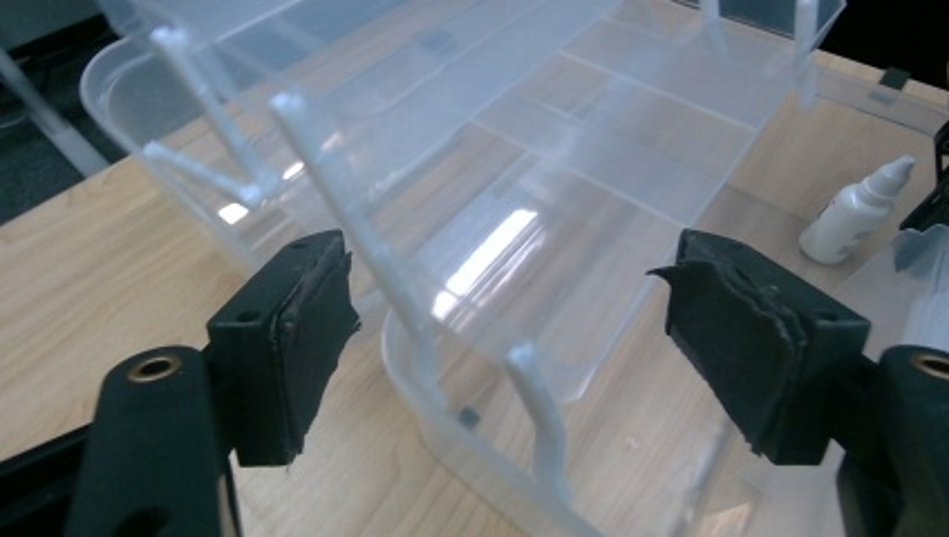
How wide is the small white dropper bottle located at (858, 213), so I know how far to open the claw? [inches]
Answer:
1.2 inches.
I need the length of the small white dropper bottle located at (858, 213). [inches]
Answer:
3.4 inches.
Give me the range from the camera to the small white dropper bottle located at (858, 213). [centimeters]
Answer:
30.3 centimeters.
